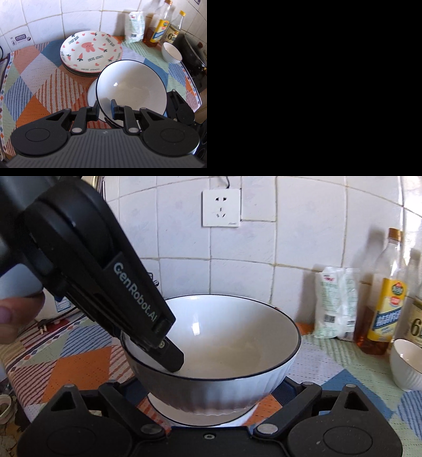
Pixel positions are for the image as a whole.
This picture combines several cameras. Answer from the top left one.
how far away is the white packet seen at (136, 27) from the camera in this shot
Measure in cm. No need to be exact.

Maybe 33 cm.

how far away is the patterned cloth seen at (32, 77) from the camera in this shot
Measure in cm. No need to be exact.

Maybe 26 cm.

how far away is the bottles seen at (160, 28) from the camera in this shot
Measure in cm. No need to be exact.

Maybe 32 cm.

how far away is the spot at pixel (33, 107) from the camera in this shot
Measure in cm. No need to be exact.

Maybe 22 cm.

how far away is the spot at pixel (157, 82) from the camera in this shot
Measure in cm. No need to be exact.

Maybe 16 cm.

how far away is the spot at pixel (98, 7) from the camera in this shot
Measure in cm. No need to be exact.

Maybe 28 cm.

